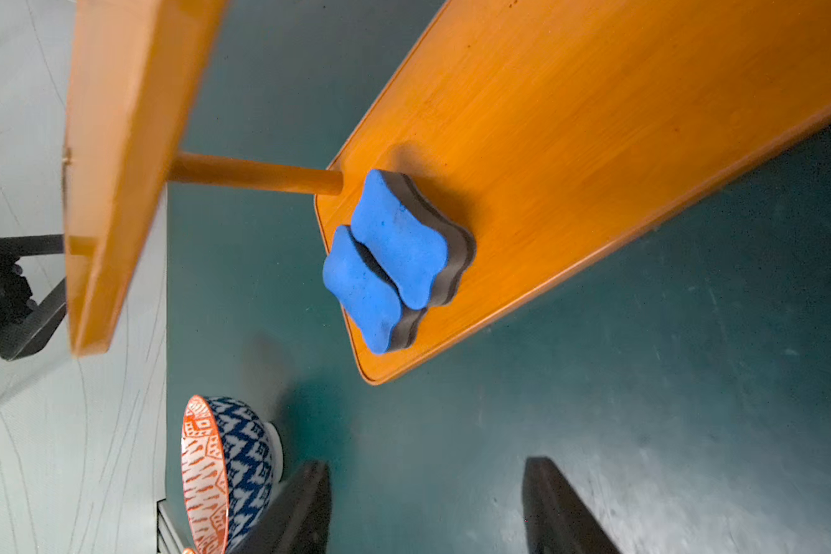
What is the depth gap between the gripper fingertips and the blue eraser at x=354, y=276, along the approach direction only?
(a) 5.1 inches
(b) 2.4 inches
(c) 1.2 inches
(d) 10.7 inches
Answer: (a)
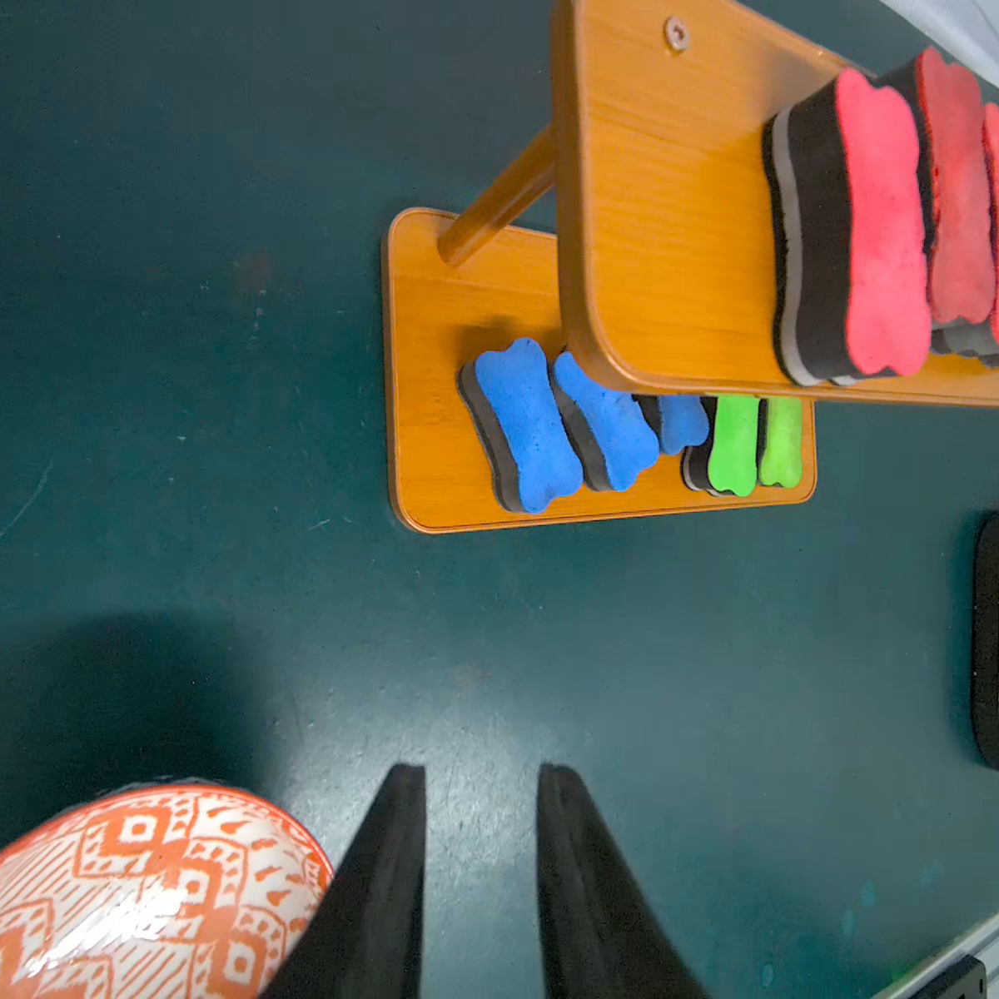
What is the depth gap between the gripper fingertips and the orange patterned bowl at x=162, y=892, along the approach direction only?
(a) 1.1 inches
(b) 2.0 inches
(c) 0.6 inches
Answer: (b)
